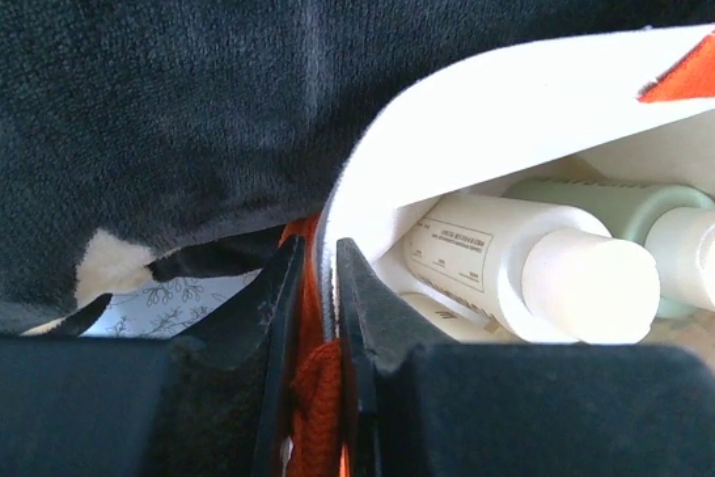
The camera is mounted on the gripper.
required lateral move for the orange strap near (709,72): Right
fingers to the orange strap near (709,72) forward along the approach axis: 1.1 inches
